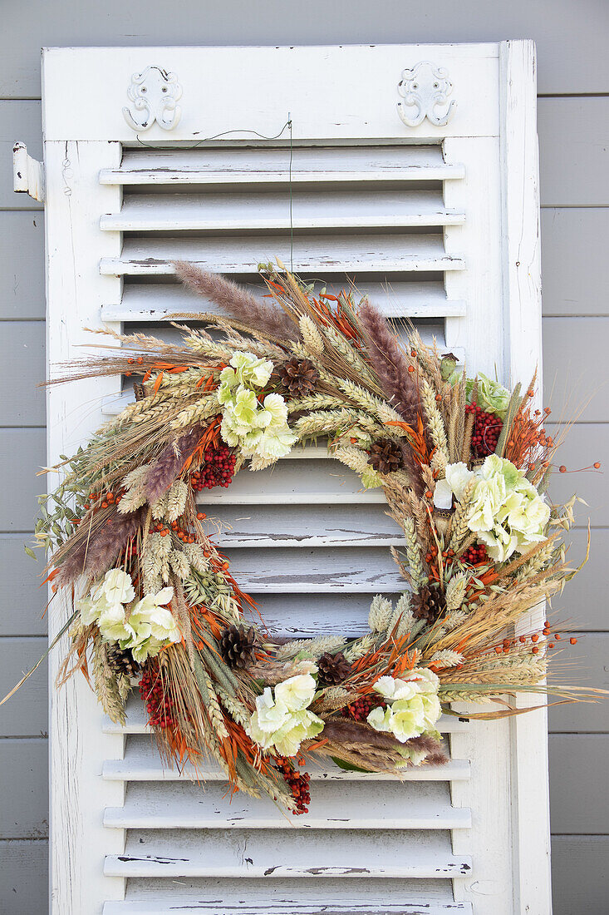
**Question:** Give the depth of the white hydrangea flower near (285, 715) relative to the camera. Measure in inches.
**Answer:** ~23.0 inches

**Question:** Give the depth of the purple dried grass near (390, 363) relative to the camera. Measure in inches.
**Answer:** ~24.6 inches

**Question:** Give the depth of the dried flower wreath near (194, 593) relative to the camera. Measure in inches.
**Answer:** ~25.0 inches

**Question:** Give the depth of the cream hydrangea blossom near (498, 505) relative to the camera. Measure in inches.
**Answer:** ~23.6 inches

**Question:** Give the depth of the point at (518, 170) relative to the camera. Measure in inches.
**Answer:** ~27.0 inches

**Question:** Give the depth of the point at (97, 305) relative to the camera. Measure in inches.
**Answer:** ~27.2 inches

